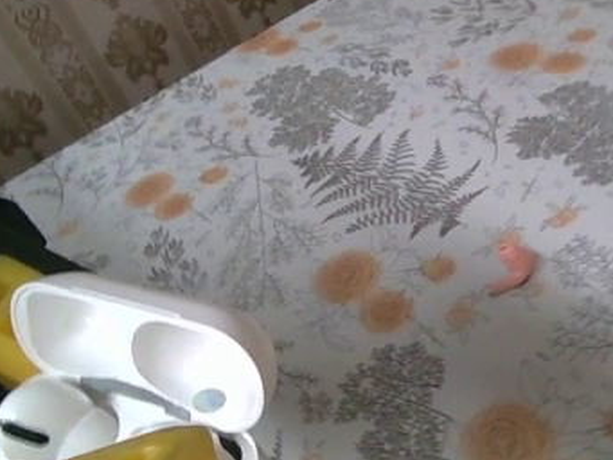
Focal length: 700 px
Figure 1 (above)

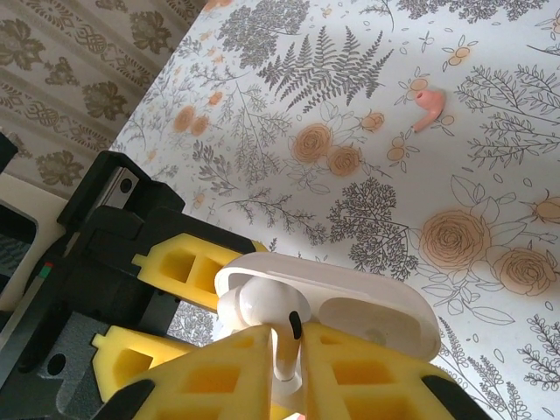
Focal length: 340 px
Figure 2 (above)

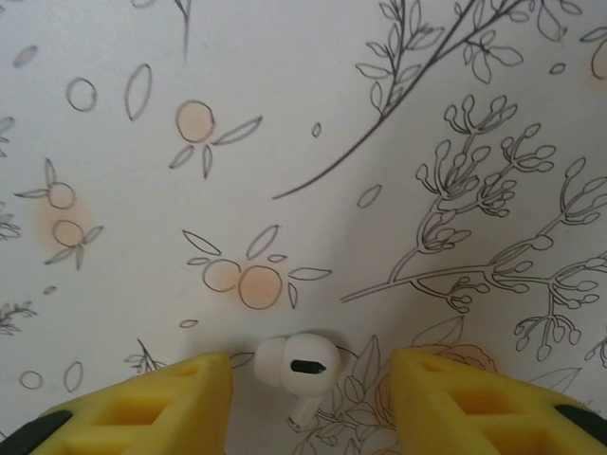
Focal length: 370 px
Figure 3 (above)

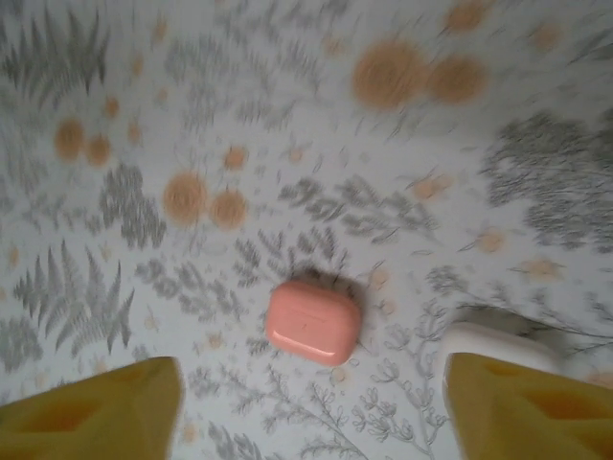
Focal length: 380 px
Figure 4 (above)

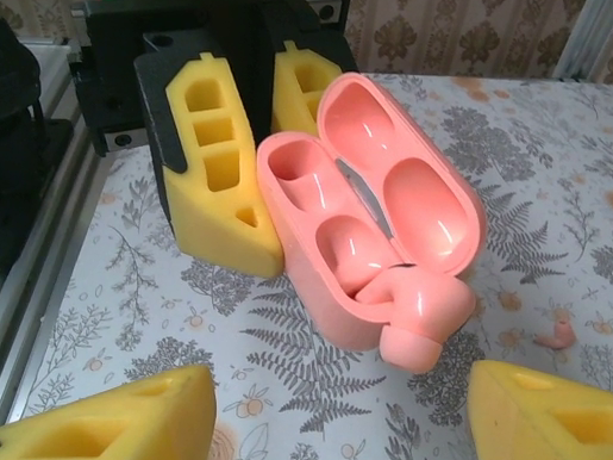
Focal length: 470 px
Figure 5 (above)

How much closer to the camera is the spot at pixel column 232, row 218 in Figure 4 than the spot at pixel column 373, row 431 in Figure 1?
66 mm.
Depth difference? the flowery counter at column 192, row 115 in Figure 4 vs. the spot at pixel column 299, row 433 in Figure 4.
43 mm.
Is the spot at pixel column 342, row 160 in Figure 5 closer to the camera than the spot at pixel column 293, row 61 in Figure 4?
Yep.
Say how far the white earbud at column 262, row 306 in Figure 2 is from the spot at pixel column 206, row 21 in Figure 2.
536 mm.
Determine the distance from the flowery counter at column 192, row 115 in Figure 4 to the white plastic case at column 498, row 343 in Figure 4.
261 mm.
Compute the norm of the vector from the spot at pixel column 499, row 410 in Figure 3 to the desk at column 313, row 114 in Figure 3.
69 mm.
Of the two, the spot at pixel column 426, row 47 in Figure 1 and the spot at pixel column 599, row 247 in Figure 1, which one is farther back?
The spot at pixel column 426, row 47 in Figure 1.
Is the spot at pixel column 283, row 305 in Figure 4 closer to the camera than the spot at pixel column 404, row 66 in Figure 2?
Yep.
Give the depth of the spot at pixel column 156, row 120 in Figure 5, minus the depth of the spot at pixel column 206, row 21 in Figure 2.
-388 mm.
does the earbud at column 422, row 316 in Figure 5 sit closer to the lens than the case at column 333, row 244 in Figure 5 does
Yep.
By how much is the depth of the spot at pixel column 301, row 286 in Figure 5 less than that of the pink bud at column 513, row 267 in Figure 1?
250 mm.
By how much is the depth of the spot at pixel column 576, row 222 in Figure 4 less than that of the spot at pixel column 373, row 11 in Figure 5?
476 mm.
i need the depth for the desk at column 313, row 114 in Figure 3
78 mm.
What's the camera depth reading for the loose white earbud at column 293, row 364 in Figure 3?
90 mm.
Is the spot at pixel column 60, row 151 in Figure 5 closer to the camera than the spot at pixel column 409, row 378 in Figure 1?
Nope.
